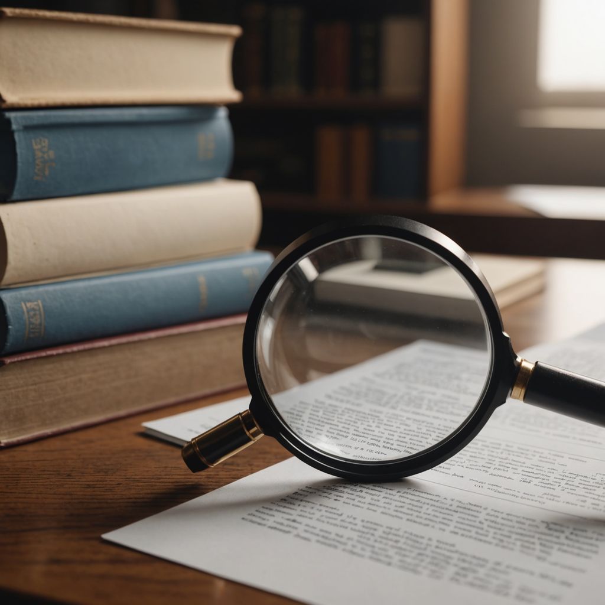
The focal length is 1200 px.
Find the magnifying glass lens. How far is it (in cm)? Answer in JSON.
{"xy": [372, 350], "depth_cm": 50.8}
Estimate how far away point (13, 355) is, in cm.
48.2
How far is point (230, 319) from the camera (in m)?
0.53
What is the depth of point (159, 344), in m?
0.51
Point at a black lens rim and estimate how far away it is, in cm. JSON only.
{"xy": [475, 283], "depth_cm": 44.3}
